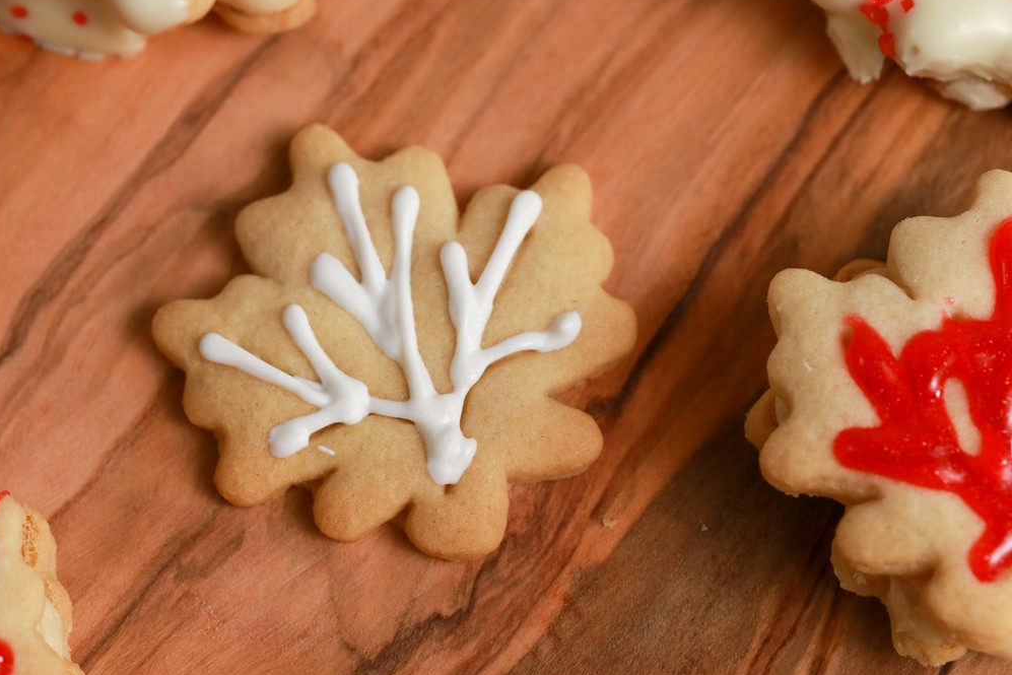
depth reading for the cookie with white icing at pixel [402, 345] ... 25.8 centimetres
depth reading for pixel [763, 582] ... 25.6 centimetres
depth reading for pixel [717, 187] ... 27.3 centimetres
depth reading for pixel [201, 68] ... 27.9 centimetres
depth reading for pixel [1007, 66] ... 26.3 centimetres
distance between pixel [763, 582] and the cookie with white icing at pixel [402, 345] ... 5.7 centimetres
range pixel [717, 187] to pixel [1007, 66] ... 4.2 centimetres
